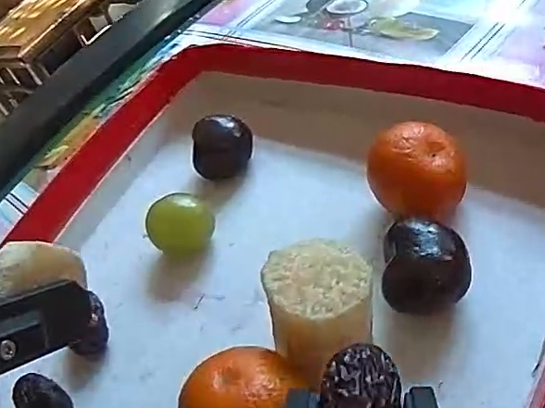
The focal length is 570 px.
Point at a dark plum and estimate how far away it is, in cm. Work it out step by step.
Position in the image: (424, 266)
Endpoints: (426, 220), (426, 314)
Size in pixels = 314 - 220 = 94 px
Physical size: about 2.7 cm
Distance = focal length * physical size / size in pixels = 570 * 2.7 / 94 = 16.4 cm
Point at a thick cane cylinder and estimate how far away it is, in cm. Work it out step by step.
Position in the image: (316, 296)
Endpoints: (271, 324), (373, 300)
Size in pixels = sqrt((373 - 271)^2 + (324 - 300)^2) = 105 px
Physical size: about 2.7 cm
Distance = focal length * physical size / size in pixels = 570 * 2.7 / 105 = 14.7 cm
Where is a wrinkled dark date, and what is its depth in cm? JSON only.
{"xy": [358, 403], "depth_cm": 11.6}
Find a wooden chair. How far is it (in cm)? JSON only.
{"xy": [51, 13], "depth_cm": 111.2}
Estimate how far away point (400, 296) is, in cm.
16.3
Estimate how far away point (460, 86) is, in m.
0.20
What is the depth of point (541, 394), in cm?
13.4
